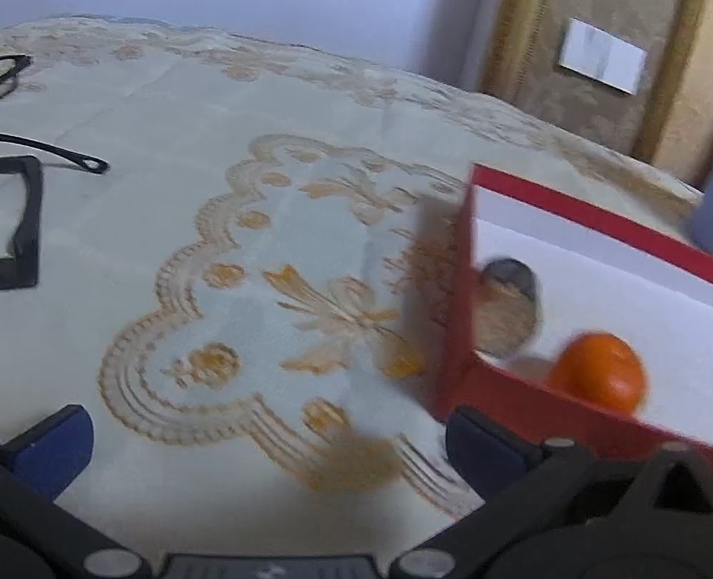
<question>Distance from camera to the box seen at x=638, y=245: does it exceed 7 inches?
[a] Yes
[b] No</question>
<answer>a</answer>
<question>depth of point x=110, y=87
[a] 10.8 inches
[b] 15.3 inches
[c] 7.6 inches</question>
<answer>b</answer>
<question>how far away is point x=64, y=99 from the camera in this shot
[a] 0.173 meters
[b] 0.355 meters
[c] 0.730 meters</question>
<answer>b</answer>
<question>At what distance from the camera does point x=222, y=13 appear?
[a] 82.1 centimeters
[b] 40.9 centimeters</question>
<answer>a</answer>
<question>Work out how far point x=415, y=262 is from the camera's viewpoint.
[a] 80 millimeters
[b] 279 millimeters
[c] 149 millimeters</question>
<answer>b</answer>
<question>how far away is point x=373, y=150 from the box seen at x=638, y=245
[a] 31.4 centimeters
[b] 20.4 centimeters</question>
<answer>b</answer>
